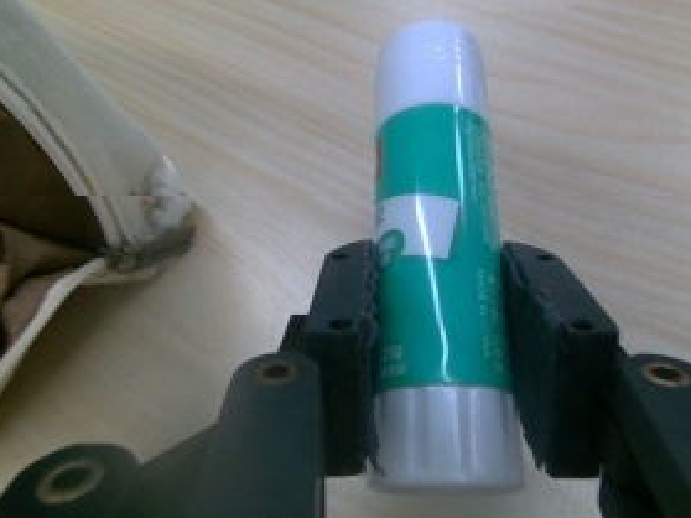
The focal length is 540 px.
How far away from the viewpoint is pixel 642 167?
0.563 feet

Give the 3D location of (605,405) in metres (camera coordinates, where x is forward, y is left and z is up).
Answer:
(0.071, -0.036, -0.020)

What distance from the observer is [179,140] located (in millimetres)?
213

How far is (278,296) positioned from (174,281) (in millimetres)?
36

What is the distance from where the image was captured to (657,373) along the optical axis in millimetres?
67

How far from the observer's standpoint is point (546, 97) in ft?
0.641

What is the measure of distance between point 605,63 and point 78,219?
190 millimetres

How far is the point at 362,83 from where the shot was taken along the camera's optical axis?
0.215m

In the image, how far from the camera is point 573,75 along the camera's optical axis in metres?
0.199

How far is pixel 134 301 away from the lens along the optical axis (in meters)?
0.176

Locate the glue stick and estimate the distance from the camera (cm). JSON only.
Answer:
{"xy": [442, 266], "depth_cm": 9.2}

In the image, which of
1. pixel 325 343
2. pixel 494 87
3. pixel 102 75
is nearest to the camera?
pixel 325 343

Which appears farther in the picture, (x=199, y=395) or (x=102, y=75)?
(x=102, y=75)

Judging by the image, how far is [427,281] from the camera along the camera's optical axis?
0.299 ft

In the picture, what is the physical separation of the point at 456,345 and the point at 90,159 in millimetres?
100

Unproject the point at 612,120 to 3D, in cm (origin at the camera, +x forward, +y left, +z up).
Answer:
(18.4, -9.6, 5.0)

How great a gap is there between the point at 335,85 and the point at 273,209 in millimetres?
64

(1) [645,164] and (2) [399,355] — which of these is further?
(1) [645,164]
